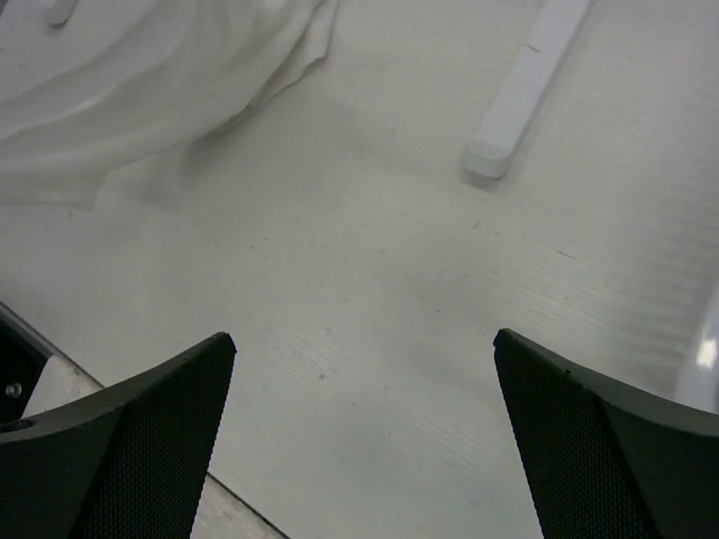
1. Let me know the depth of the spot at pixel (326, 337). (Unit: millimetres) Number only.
337
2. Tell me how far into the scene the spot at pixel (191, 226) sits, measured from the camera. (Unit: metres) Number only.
0.392
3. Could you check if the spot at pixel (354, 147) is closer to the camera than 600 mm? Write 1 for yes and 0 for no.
1
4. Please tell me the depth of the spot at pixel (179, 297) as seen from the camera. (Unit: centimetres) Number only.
38.4
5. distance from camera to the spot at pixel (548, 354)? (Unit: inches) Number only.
4.5
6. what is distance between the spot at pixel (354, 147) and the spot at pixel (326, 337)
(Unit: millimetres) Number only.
153
